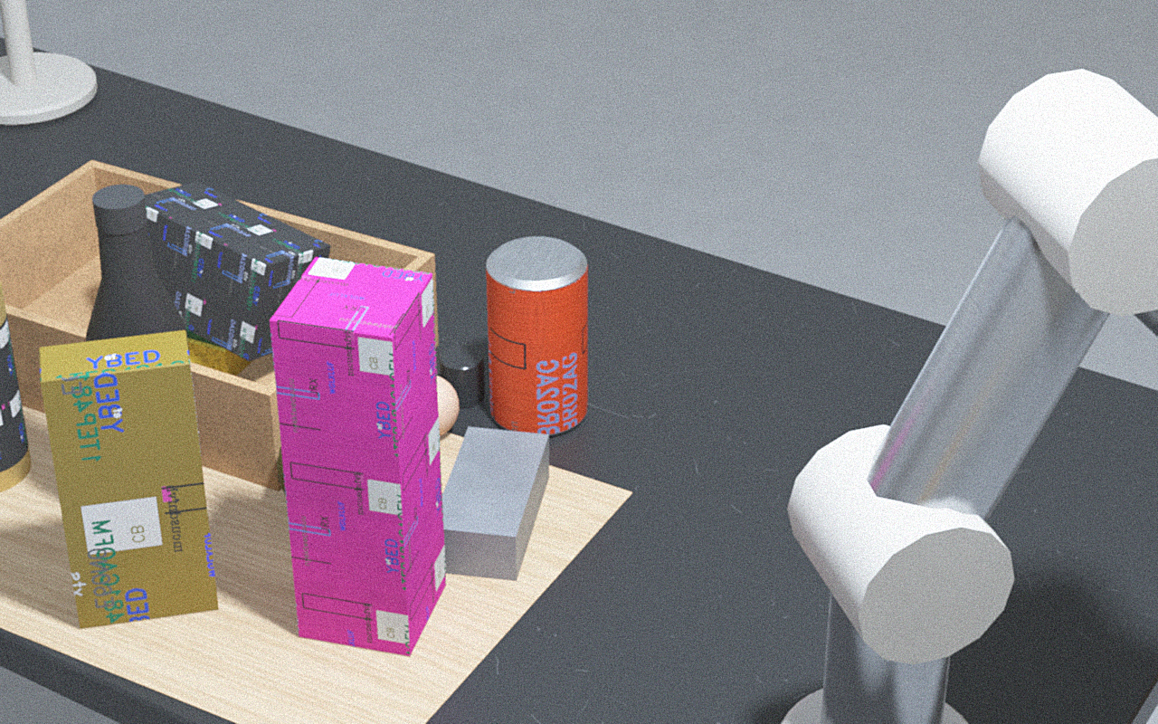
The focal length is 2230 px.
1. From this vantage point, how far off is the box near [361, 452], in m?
1.23 m
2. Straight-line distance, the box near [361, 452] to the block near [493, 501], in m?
0.16 m
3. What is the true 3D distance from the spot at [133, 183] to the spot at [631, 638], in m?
0.57 m
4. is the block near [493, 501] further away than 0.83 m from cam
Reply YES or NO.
YES
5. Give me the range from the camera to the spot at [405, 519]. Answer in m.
1.26 m
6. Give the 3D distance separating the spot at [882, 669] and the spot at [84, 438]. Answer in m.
0.47 m
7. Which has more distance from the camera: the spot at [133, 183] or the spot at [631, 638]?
the spot at [133, 183]
